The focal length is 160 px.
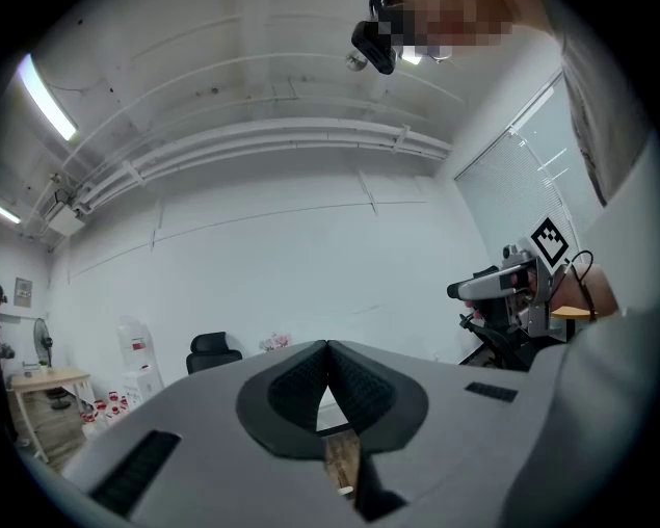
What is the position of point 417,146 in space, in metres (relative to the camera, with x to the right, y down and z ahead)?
(1.095, -1.478, 1.552)

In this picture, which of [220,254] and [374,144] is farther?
[374,144]

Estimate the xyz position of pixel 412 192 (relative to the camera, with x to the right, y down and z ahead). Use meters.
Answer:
(1.093, -0.949, 1.855)

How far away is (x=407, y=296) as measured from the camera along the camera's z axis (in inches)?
56.92

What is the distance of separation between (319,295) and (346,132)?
5.434ft

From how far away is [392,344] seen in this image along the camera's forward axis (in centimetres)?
130.0

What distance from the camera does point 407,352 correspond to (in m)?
1.30

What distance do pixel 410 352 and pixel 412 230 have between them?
1309 mm

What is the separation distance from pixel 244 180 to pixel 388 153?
2074mm

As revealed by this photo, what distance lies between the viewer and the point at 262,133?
115.4 cm

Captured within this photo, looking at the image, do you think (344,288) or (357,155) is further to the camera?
(357,155)

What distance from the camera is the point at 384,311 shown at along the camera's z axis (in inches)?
53.89

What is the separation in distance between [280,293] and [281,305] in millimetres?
96

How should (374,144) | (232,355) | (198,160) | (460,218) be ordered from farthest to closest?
(460,218) → (374,144) → (198,160) → (232,355)

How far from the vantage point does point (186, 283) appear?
1136 millimetres

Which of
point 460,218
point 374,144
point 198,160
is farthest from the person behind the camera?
point 460,218

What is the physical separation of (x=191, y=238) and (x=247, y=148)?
105.0cm

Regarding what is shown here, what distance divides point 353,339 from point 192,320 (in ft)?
4.67

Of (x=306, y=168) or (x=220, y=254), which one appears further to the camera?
(x=306, y=168)

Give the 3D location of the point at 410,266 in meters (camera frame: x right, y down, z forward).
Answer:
(0.833, 0.027, 1.537)

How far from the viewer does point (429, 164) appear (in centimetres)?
199.7

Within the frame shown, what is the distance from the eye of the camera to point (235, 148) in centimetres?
118.9

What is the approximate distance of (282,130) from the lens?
1191mm
